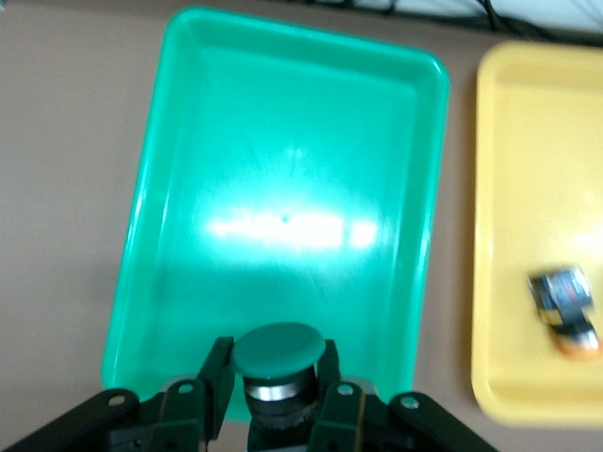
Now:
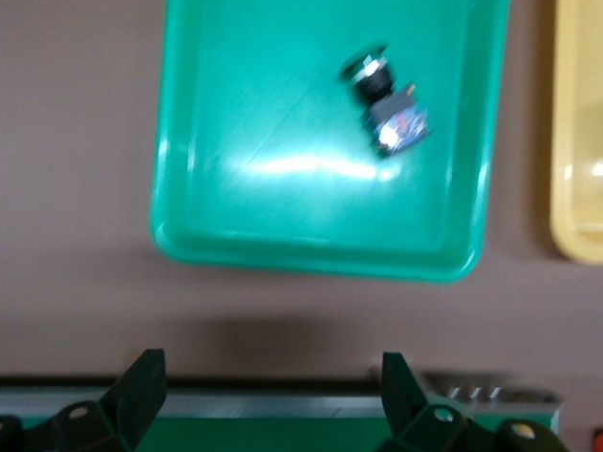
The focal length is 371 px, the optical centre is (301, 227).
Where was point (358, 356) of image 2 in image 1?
out of view
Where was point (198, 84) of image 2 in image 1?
[164, 234]
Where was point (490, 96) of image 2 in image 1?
[420, 266]
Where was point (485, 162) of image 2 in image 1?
[414, 324]
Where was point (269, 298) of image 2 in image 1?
hidden
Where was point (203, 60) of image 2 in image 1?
[170, 213]
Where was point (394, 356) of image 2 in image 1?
on the gripper
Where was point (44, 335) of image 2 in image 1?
out of view
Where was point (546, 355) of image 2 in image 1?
out of view
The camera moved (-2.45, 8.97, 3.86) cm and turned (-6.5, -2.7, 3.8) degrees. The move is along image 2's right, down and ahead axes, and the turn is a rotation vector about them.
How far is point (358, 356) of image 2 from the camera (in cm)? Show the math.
In image 1: out of view, so can't triangulate
Depth ≈ 30.8 cm
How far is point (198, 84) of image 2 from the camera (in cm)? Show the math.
In image 1: (164, 234)
Lens distortion: small
With the camera's turn undone = (164, 234) rotated by (6.5, 2.7, -3.8) degrees = (183, 200)
Disparity in y = 200 − 84 = 116 px
Pixels from centre = 200 − 227 = -27 px
Depth = (focal length × move down − pixels from centre × move ahead) / disparity = (371 × 8.97 − (-27) × 3.86) / 116 = (3327.87 − (-104.22)) / 116 = 3432.09 / 116 = 29.6 cm
